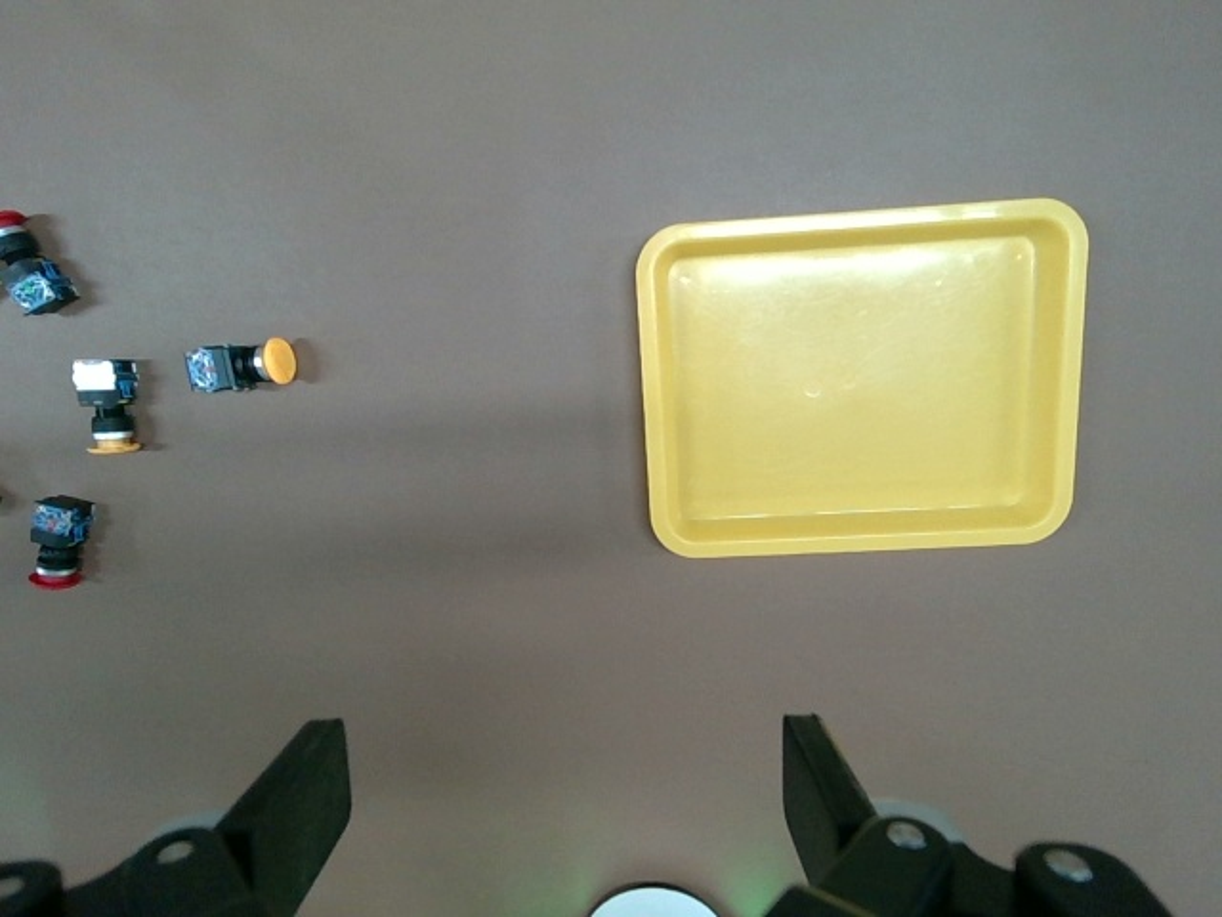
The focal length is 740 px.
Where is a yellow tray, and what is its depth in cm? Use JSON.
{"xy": [863, 373], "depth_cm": 59.5}
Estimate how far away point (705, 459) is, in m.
0.619
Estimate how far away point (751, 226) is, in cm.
56.0
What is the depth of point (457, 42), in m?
0.562
